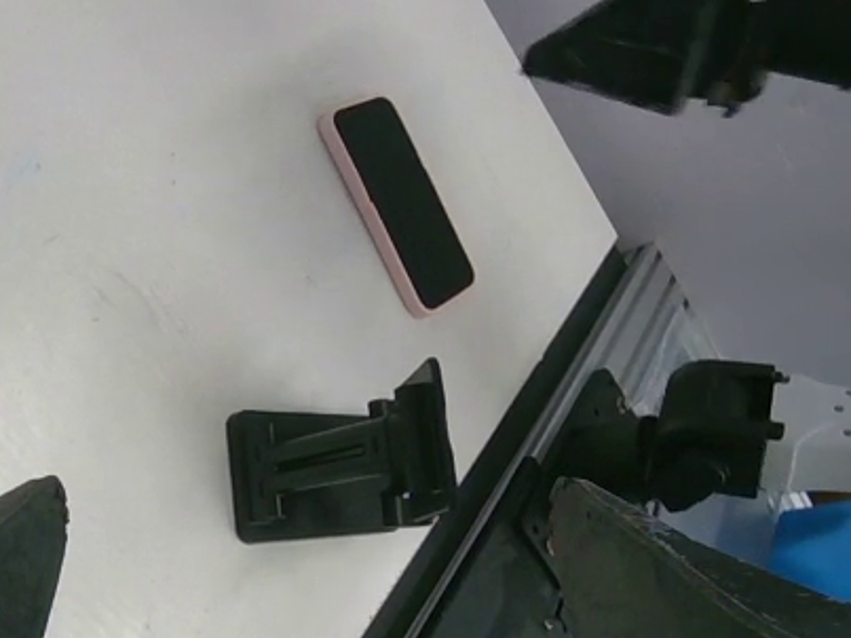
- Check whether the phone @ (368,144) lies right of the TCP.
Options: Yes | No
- Yes
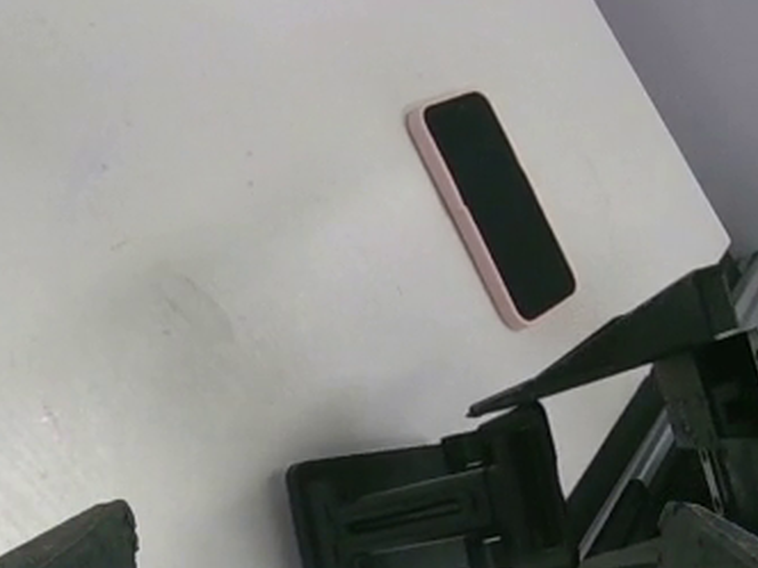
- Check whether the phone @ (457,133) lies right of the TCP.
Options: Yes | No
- Yes
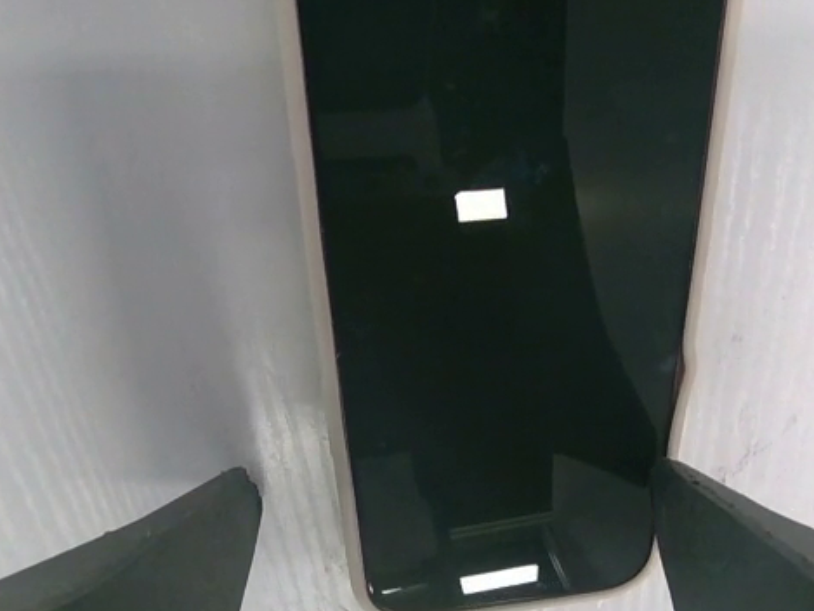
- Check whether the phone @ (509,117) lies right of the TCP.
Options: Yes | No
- Yes
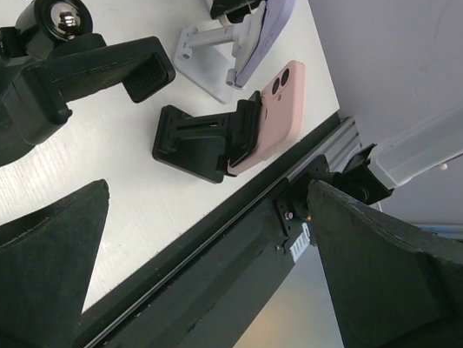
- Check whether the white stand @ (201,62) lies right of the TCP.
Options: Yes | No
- No
